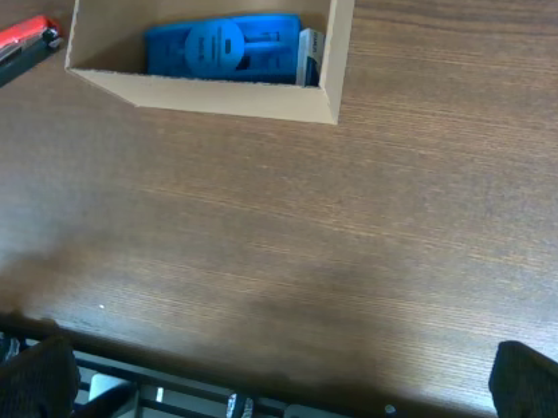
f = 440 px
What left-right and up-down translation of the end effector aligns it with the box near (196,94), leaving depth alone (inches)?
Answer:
Left 2.8 inches and up 0.2 inches
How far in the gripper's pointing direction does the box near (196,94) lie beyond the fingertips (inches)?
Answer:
10.7 inches
